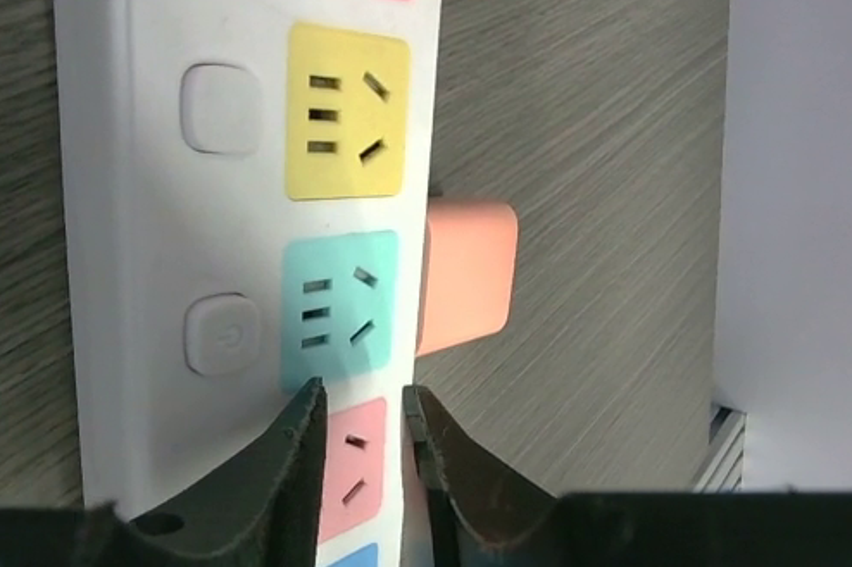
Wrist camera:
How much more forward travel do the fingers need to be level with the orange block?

0.044 metres

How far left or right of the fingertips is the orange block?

right: 0.028 metres

